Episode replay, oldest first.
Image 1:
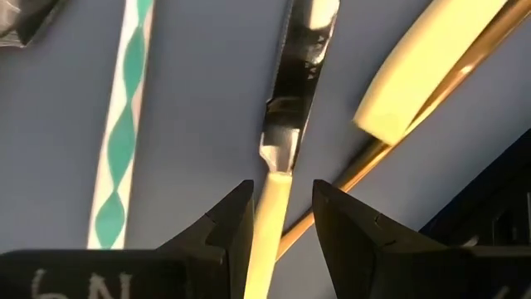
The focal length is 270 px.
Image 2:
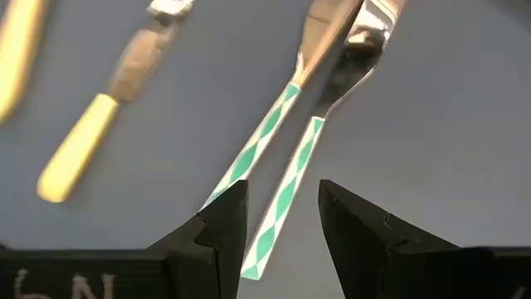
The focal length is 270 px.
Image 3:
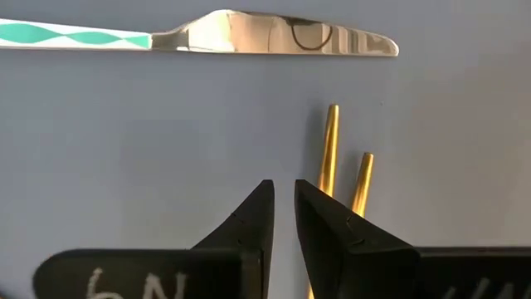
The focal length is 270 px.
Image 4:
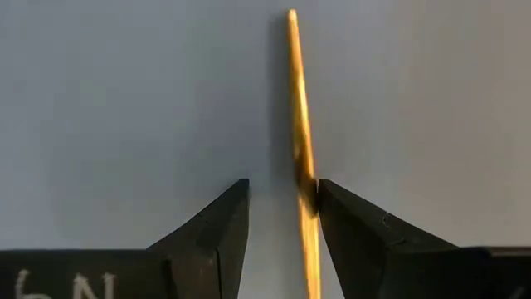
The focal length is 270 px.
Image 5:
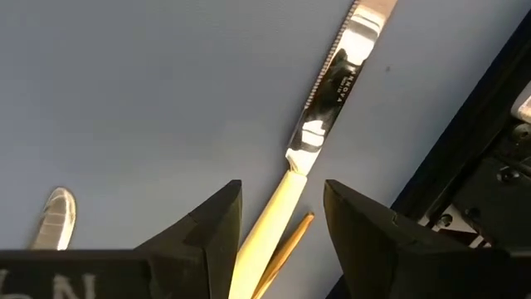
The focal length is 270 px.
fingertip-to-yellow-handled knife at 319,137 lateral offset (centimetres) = right: 1.7
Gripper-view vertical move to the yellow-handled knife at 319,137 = up
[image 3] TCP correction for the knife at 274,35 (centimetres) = left: 0.6, up: 6.1
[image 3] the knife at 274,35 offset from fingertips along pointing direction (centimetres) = 3.3
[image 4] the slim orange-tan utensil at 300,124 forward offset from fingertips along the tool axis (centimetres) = 0.5
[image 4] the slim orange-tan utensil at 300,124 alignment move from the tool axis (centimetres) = right: 0.4, up: 2.7
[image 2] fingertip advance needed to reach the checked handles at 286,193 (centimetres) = 4.4
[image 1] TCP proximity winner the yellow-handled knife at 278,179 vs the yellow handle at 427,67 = yellow-handled knife
